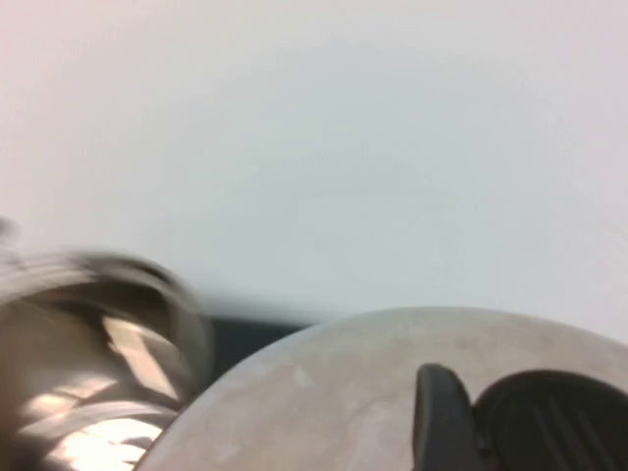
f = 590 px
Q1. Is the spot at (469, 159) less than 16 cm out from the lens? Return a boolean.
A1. false

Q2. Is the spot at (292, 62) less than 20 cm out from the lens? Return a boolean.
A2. false

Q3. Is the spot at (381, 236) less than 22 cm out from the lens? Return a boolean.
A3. false

